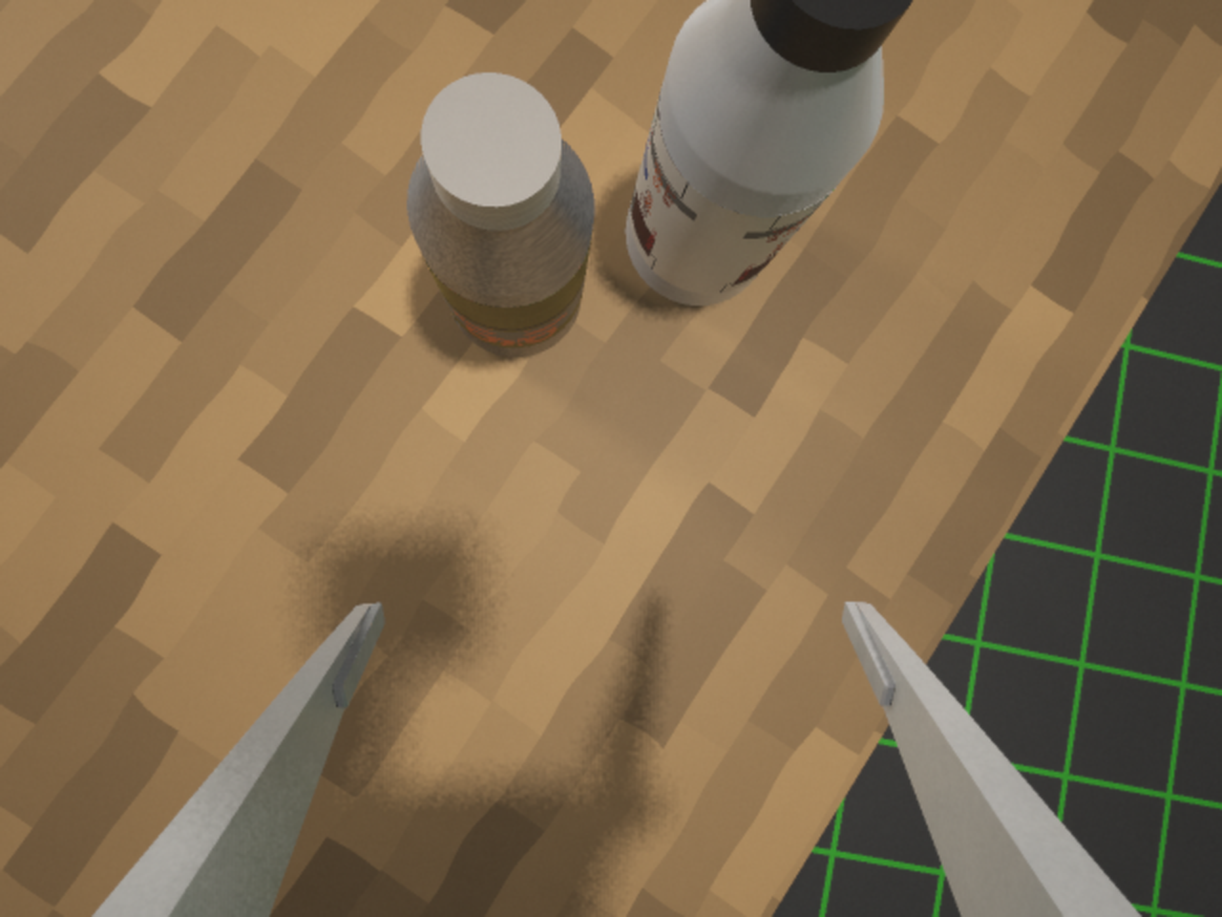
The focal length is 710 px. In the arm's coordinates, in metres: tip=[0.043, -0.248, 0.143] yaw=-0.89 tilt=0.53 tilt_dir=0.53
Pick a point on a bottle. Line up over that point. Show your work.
Bottle: pixel (503, 214)
Spot straight below the gripper: (582, 562)
Gap right in the picture ≈ -0.022 m
Gap up in the picture ≈ 0.084 m
Picture right, in the arm's axes = (cos(yaw), sin(yaw)) = (cos(-0.89), sin(-0.89)) = (0.629, -0.777)
Picture up, in the arm's axes = (-sin(yaw), cos(yaw)) = (0.777, 0.629)
Move = gap right × picture right + gap up × picture up = -0.022 × (0.629, -0.777) + 0.084 × (0.777, 0.629) = (0.051, 0.070) m
New position = tip + move = (0.043, -0.248) + (0.051, 0.070) = (0.094, -0.178) m
Length of the move = √(0.051² + 0.070²) = 0.087 m
Lined up to begin with (within 0.02 m)? 0.087 ≥ 0.02, so no
